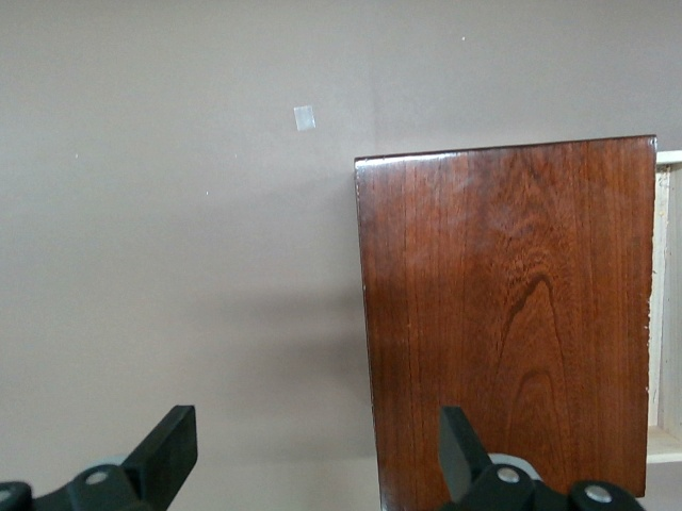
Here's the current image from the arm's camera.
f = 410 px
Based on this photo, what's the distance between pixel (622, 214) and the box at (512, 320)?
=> 13.1 cm
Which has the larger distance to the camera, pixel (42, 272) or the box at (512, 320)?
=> pixel (42, 272)
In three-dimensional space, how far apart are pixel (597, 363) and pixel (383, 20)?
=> 46.6 cm
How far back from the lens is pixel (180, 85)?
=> 53.8 cm
